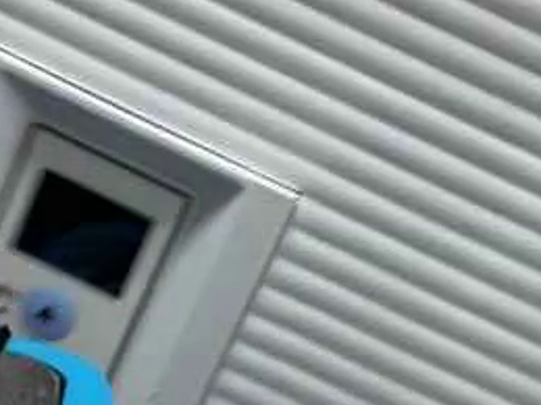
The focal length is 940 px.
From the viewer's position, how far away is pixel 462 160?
21.7cm

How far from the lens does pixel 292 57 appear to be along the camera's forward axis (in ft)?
0.720

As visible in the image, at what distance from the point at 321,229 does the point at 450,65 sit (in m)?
0.047

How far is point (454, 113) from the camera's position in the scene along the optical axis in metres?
0.216

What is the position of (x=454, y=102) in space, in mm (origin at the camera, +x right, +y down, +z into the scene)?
(42, -22, 215)

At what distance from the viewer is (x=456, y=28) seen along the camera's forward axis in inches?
8.37

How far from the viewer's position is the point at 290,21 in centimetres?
21.8

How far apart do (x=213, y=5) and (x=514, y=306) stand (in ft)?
0.326

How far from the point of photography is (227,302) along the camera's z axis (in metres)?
0.224

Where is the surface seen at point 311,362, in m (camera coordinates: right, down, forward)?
(0.010, 0.039, 0.227)

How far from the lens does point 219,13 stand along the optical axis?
220 millimetres

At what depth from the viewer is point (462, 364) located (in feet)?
0.731

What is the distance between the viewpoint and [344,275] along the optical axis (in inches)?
8.82

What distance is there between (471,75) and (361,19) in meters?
0.028

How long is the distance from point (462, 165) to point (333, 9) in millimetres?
46

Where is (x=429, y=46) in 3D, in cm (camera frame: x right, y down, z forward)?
(3.6, -3.5, 21.4)

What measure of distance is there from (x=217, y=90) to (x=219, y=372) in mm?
69
